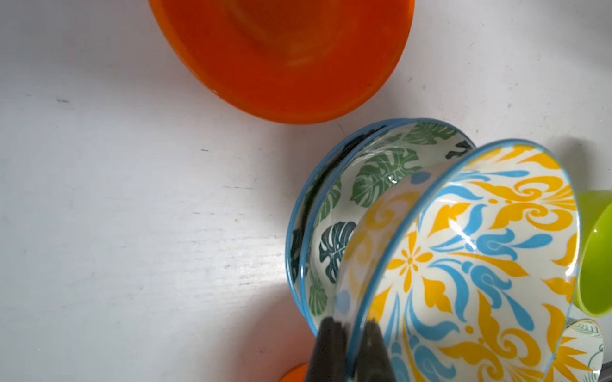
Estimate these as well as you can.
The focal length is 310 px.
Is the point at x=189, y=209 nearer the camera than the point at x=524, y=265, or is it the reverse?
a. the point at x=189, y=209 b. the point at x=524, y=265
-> b.
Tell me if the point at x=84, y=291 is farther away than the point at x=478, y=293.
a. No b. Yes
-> b.
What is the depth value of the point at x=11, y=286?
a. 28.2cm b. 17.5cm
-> b.
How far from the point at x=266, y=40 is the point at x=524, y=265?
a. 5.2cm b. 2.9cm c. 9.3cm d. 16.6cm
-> d.
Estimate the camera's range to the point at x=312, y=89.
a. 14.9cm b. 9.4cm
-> a.
